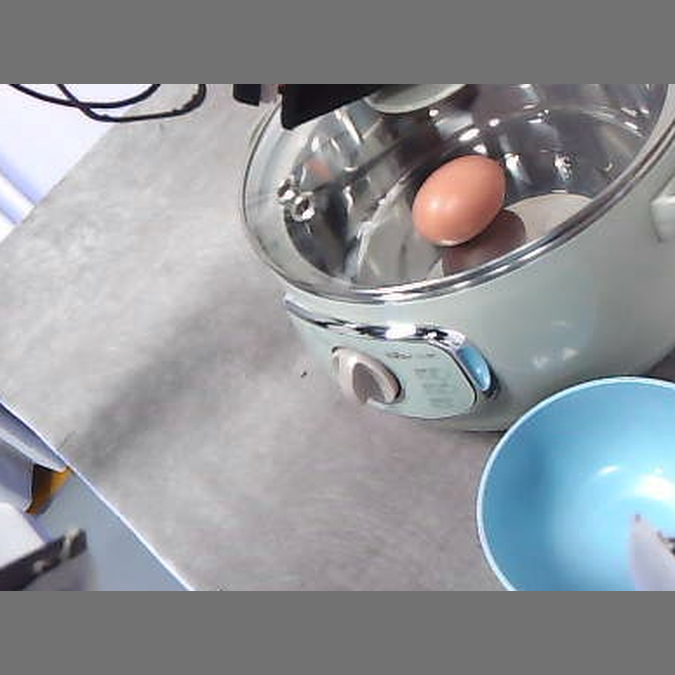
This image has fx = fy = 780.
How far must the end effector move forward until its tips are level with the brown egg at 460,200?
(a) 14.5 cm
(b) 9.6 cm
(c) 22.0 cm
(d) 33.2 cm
(d)
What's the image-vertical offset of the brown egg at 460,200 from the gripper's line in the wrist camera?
Up by 1.8 cm
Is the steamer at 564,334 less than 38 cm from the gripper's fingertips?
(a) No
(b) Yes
(b)
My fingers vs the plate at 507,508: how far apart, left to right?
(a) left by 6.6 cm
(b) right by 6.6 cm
(b)
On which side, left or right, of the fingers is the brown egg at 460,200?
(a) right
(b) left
(a)
